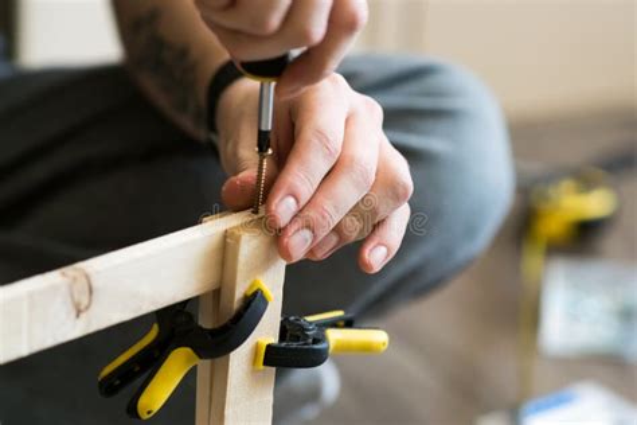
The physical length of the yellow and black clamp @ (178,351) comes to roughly 0.105 meters.
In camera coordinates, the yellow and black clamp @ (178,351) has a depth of 0.787 meters.
